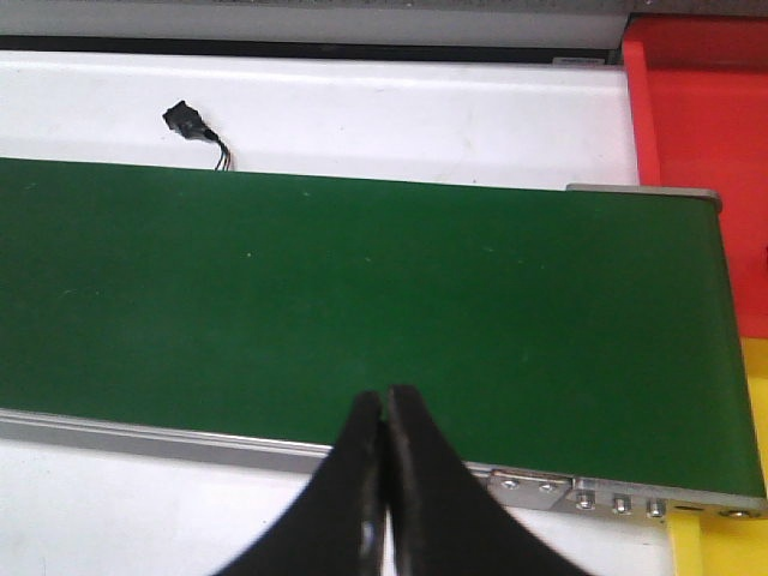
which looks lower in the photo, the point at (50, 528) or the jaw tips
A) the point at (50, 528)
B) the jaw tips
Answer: A
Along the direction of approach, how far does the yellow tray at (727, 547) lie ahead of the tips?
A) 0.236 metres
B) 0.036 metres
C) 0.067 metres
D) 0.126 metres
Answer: D
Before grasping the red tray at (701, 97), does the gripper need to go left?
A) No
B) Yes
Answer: A
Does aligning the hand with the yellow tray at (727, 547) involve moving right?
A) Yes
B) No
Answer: A
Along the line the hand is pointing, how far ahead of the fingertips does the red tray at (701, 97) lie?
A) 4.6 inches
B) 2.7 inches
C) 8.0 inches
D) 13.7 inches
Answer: D
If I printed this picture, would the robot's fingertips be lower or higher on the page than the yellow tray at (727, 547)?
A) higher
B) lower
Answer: A
